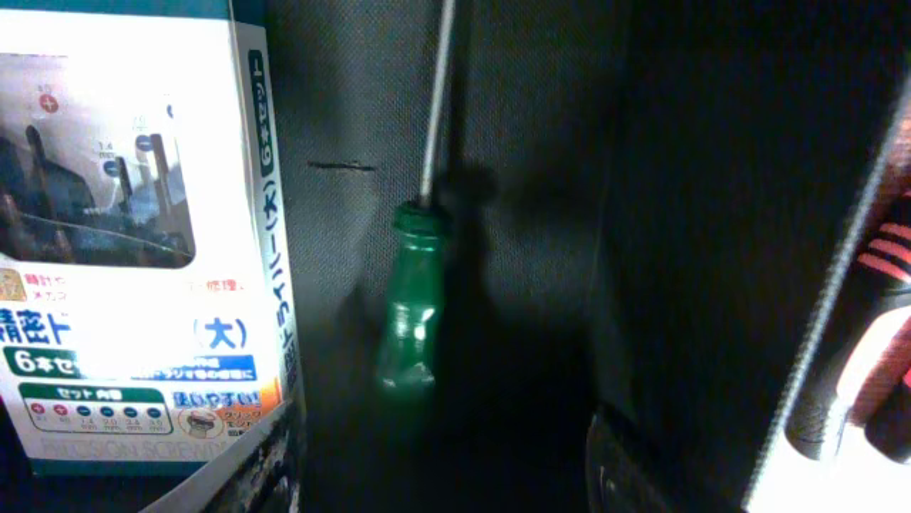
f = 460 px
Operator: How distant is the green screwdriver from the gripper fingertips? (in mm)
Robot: 43 mm.
